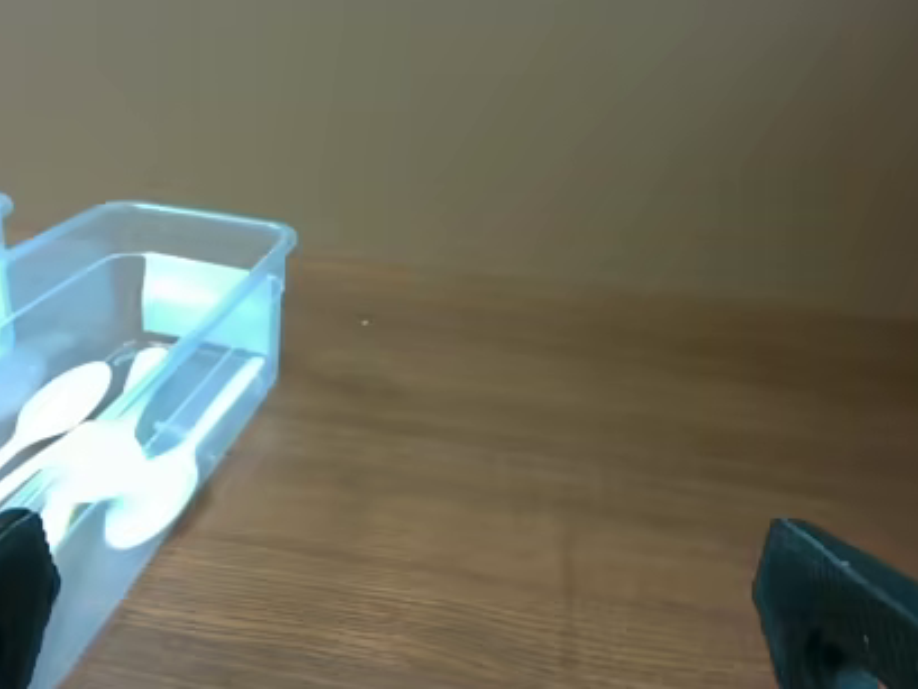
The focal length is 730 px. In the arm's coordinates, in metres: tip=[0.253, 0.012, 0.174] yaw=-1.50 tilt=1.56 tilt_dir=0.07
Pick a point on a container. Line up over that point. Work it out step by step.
Container: at (149, 277)
Spot straight below the gripper: below the image
Offset right in the image ≈ -0.157 m
Offset up in the image ≈ 0.354 m
Image right, in the arm's axes = (cos(yaw), sin(yaw)) = (cos(-1.50), sin(-1.50)) = (0.071, -0.997)
Image up, in the arm's axes = (-sin(yaw), cos(yaw)) = (0.997, 0.071)
Move = offset right · image right + offset up · image up = -0.157 · (0.071, -0.997) + 0.354 · (0.997, 0.071) = (0.342, 0.182) m
Target = tip + move = (0.253, 0.012) + (0.342, 0.182) = (0.595, 0.194) m
Distance to move = √(0.342² + 0.182²) = 0.387 m
Already lined up (within 0.02 m)? 0.387 ≥ 0.02, so no
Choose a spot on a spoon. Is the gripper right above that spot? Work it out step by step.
Spoon: at (63, 400)
Spot straight below the gripper: below the image
Offset right in the image ≈ -0.181 m
Offset up in the image ≈ 0.267 m
Image right, in the arm's axes = (cos(yaw), sin(yaw)) = (cos(-1.50), sin(-1.50)) = (0.071, -0.997)
Image up, in the arm's axes = (-sin(yaw), cos(yaw)) = (0.997, 0.071)
Move = offset right · image right + offset up · image up = -0.181 · (0.071, -0.997) + 0.267 · (0.997, 0.071) = (0.253, 0.199) m
Target = tip + move = (0.253, 0.012) + (0.253, 0.199) = (0.506, 0.211) m
Distance to move = √(0.253² + 0.199²) = 0.322 m
Lined up (within 0.02 m)? 0.322 ≥ 0.02, so no
